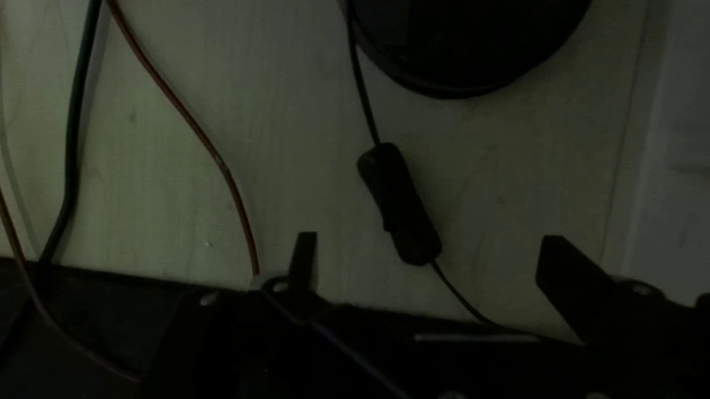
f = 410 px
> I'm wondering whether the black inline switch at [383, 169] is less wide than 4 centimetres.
Yes
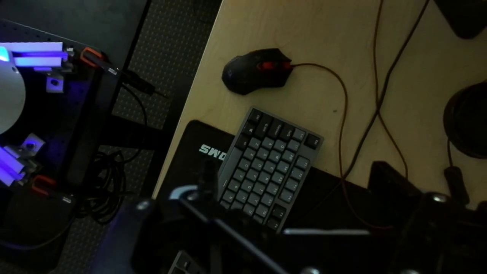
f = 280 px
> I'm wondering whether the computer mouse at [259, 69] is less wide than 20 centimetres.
Yes
